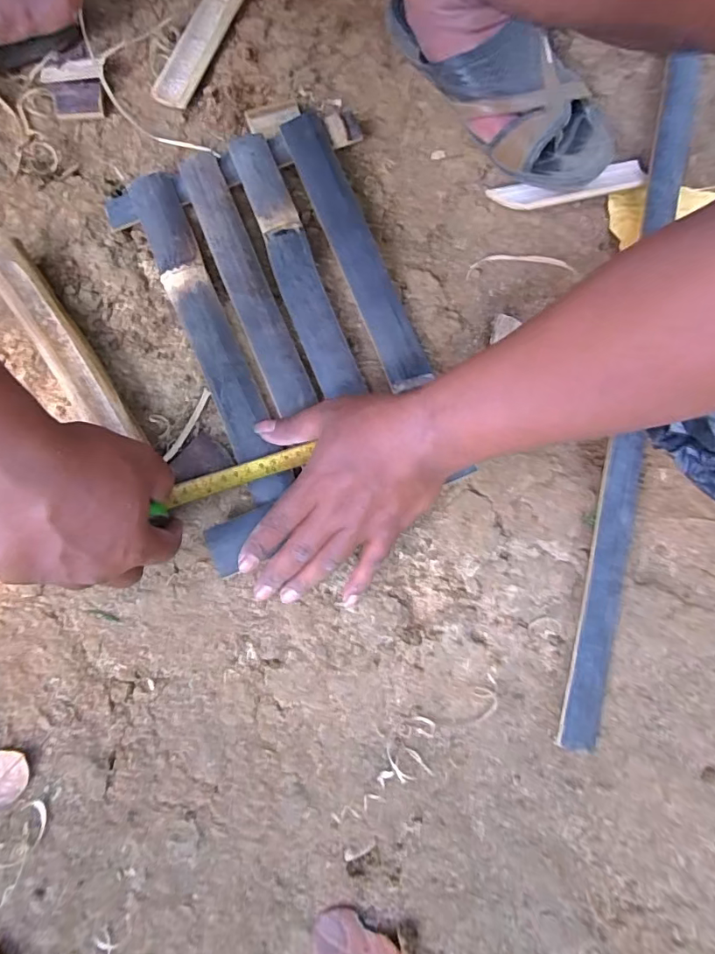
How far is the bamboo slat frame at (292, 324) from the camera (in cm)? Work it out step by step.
Edge pixels: (135, 178), (270, 509)
Real span ≈ 30.0 cm
Apparent span = sqrt((270 - 135)^2 + (509 - 178)^2) = 357 px
Focal length ≈ 510 px
Depth = focal length * real span / apparent span = 510 * 30.0 / 357 = 42.9 cm
